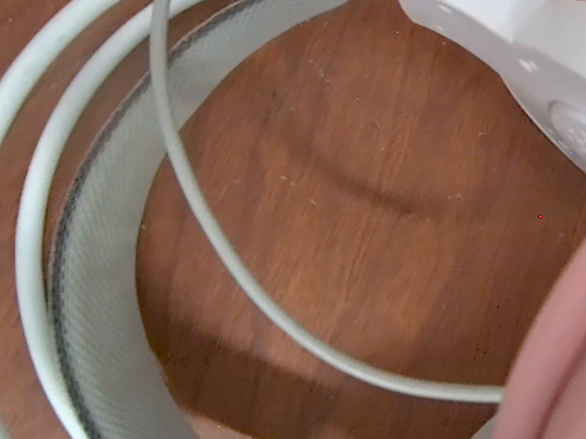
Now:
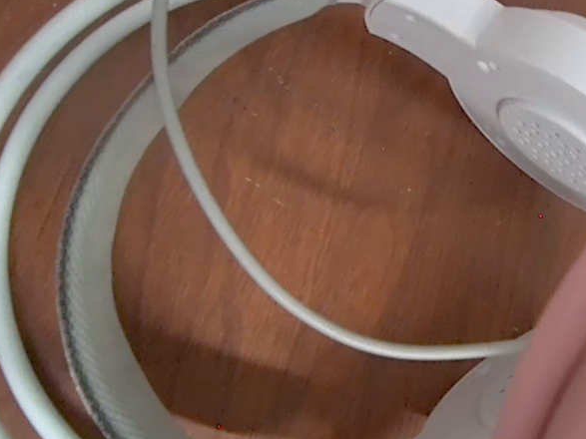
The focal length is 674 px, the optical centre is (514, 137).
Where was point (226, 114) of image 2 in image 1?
[262, 107]
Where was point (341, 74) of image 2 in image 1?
[388, 65]
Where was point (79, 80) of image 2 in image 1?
[116, 70]
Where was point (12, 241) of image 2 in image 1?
[48, 230]
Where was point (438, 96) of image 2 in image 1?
[495, 91]
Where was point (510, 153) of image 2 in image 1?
[576, 159]
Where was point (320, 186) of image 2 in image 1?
[360, 187]
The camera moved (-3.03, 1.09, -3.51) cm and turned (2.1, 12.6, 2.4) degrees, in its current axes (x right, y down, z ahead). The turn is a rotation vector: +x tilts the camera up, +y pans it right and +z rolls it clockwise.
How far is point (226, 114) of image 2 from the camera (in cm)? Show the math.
Match in image 1: (262, 107)
Lens distortion: small
Corrected for the turn = (262, 107) rotated by (-2.1, -12.6, -2.4) degrees = (74, 145)
Parallax in x = 74 - 226 = -152 px
Pixels from centre = 74 - 514 = -440 px
Depth = (focal length * move right - pixels from centre * move ahead) / parallax = (674 * (-3.03) - (-440) * (-3.51)) / (-152) = (-2042.22 - 1544.4) / (-152) = -3586.62 / (-152) = 23.6 cm
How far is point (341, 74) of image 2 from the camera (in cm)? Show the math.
Match in image 1: (388, 65)
Lens distortion: small
Corrected for the turn = (388, 65) rotated by (-2.1, -12.6, -2.4) degrees = (223, 95)
Parallax in x = 223 - 341 = -118 px
Pixels from centre = 223 - 514 = -291 px
Depth = (focal length * move right - pixels from centre * move ahead) / parallax = (674 * (-3.03) - (-291) * (-3.51)) / (-118) = (-2042.22 - 1021.41) / (-118) = -3063.63 / (-118) = 26.0 cm
